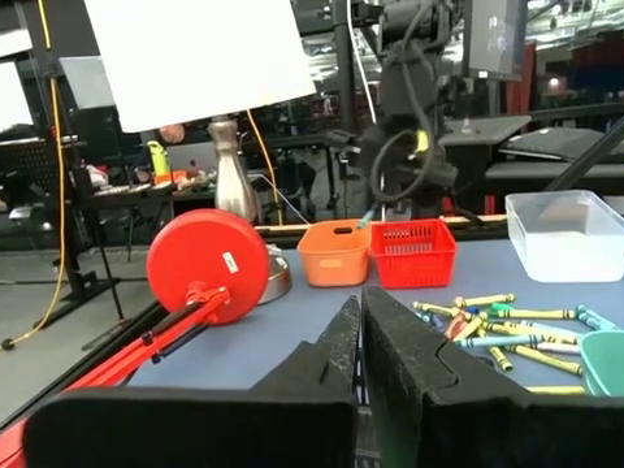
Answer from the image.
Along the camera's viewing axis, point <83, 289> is 2.8 m out.
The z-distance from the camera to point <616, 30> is 2.8 m.
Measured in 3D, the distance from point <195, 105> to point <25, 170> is 2.0 m.
